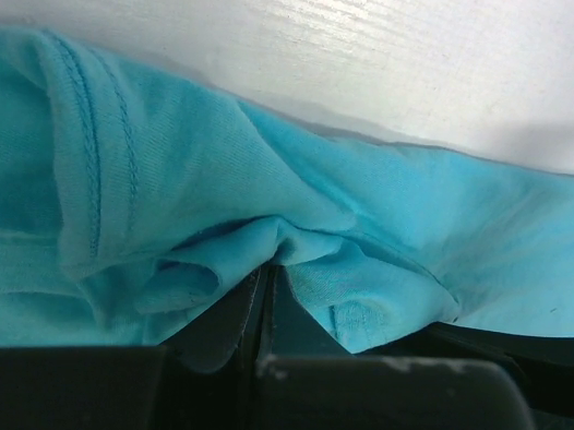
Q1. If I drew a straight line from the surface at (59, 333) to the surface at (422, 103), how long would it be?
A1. 14.1 cm

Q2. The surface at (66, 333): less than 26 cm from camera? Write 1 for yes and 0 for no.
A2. 1

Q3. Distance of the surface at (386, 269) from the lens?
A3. 17.0 cm

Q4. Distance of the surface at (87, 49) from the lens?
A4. 8.7 cm

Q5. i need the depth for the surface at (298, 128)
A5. 12.6 cm

